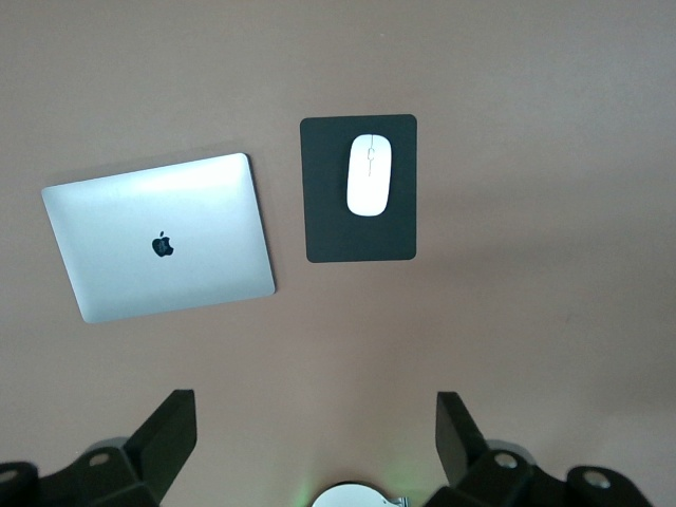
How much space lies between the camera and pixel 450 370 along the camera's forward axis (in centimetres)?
66.3

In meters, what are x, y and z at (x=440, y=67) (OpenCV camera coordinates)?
(0.137, -0.263, 0.560)

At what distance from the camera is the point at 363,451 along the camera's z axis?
696 millimetres

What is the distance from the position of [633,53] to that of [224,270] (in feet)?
2.143

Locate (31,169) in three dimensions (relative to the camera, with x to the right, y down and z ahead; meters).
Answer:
(-0.447, -0.128, 0.584)

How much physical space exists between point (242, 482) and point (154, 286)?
1.229 ft

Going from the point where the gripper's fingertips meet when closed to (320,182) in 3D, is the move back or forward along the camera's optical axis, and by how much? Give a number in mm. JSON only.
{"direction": "forward", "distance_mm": 429}

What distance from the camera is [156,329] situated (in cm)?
64.1

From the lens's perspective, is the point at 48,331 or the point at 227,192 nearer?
the point at 227,192

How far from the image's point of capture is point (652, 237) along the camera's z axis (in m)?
0.617

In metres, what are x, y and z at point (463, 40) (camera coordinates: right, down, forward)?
(0.166, -0.296, 0.553)

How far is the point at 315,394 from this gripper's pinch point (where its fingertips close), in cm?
53.2

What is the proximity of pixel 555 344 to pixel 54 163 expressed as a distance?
2.652 ft

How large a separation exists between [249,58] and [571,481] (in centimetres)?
59.0

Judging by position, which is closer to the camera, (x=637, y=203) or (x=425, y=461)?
(x=637, y=203)

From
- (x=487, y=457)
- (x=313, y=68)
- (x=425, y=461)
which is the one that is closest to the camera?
(x=487, y=457)

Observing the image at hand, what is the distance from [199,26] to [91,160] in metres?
0.241

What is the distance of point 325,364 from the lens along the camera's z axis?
0.659m

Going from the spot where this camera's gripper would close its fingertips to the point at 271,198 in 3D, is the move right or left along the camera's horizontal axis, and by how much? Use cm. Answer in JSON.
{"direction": "left", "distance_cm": 9.1}

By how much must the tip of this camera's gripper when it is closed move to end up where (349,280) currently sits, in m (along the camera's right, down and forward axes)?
(0.022, -0.028, 0.463)

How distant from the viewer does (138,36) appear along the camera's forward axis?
547 millimetres

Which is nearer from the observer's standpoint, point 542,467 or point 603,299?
point 603,299

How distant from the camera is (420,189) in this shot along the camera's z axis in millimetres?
598

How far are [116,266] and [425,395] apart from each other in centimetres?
52.5

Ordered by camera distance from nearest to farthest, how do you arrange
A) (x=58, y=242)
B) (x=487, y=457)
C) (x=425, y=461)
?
(x=487, y=457)
(x=58, y=242)
(x=425, y=461)

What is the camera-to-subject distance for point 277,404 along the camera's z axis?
2.211 feet

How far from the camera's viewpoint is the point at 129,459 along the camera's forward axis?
0.347ft
